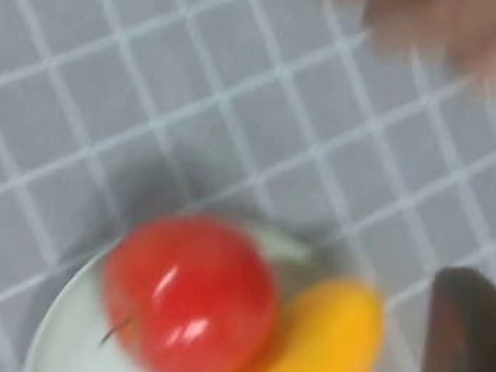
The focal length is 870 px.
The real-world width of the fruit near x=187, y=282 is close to 0.075 m.
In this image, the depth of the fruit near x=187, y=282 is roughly 0.390 m.
